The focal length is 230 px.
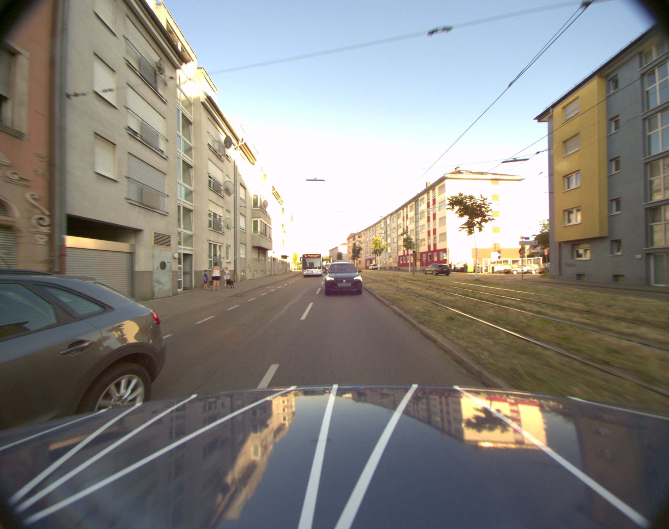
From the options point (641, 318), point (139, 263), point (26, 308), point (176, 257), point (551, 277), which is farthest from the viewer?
point (551, 277)

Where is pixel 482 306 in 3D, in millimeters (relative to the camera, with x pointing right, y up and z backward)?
(4786, -1273, -7660)

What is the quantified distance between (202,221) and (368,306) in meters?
11.9

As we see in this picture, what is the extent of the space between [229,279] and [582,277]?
27.0 m

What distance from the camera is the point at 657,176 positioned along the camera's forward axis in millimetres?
14048

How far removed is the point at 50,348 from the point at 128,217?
385 inches

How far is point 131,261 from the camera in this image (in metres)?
9.79

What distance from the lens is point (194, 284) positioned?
14456mm

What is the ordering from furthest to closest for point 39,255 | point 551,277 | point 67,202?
point 551,277 > point 67,202 > point 39,255

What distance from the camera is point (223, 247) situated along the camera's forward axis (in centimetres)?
1757

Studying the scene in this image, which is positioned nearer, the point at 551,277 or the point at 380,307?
the point at 380,307

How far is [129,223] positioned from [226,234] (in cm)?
879

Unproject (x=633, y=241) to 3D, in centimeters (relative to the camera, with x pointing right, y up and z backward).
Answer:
(1897, 163, -1498)

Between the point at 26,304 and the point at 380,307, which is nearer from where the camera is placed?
the point at 26,304

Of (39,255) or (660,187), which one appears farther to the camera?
(660,187)

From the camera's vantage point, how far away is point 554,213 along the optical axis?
20.6 meters

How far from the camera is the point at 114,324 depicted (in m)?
2.22

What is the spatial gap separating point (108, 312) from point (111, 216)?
889 centimetres

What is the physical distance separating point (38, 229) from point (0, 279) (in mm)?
1426

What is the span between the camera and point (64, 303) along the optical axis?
193cm

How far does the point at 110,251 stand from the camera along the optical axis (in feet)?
28.9

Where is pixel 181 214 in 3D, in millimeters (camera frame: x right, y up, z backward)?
(-8808, 2980, -13363)

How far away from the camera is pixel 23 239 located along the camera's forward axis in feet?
19.9
